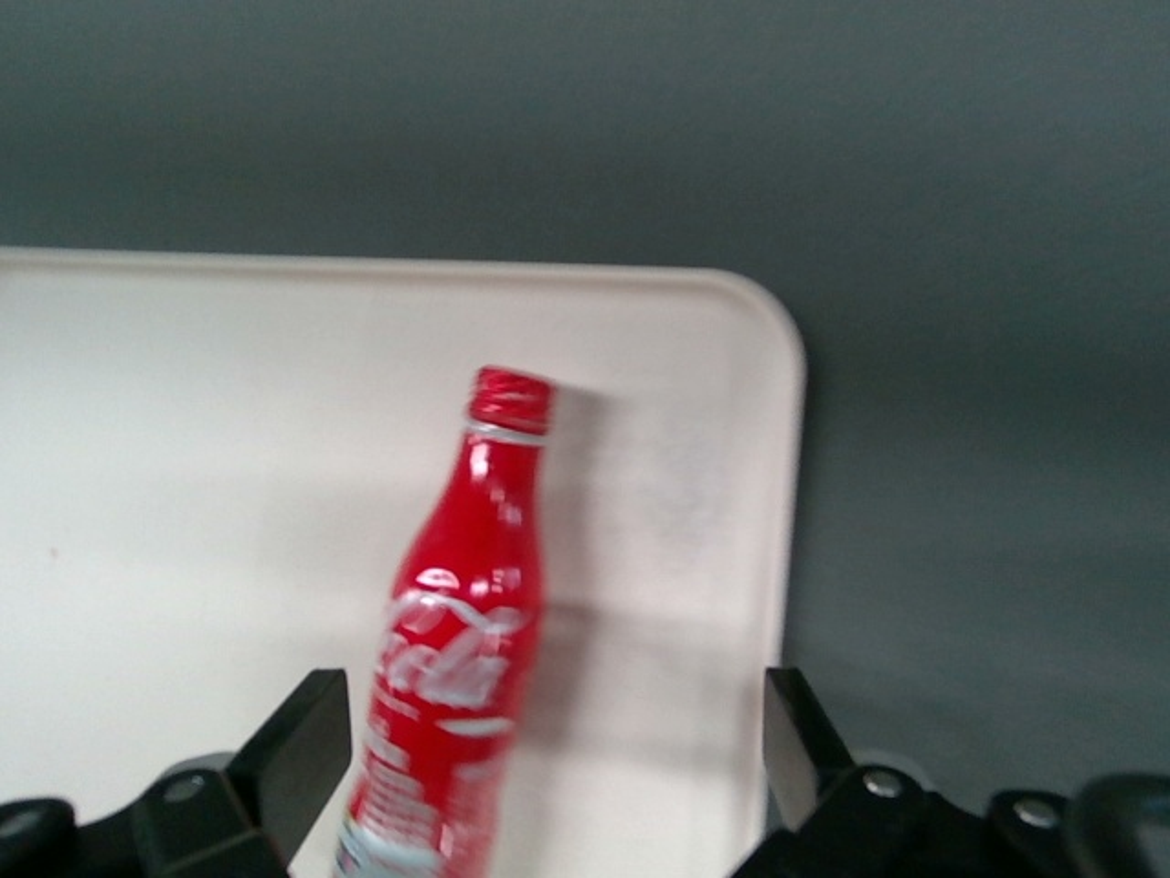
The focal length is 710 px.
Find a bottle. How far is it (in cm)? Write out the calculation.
Pixel: (456, 631)
Edges: (390, 616), (536, 648)
Span in pixels = √((536 − 390)² + (648 − 616)²) = 149 px
True span ≈ 5.0 cm
Distance = focal length × true span / span in pixels = 710 × 5.0 / 149 = 23.8 cm
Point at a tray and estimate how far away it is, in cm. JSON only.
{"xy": [183, 456], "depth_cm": 30.0}
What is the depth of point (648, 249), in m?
0.265
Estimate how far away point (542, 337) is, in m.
0.272
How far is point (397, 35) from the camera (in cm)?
28.6
